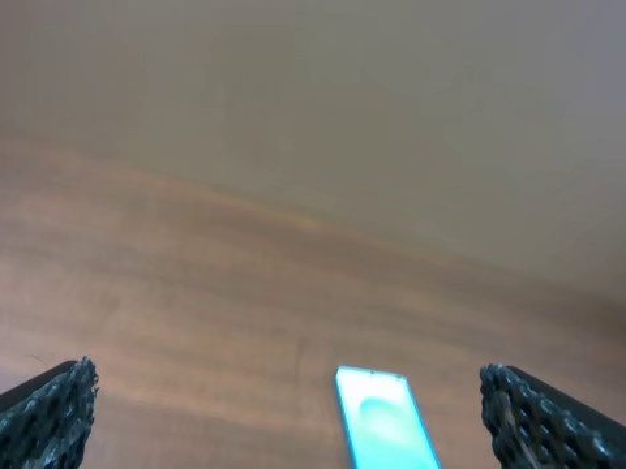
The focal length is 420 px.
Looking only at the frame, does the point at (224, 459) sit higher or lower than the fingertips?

lower

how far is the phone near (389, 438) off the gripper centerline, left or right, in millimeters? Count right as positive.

71

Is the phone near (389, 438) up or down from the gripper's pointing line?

down

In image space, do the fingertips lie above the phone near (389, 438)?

yep

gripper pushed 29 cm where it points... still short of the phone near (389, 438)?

nope

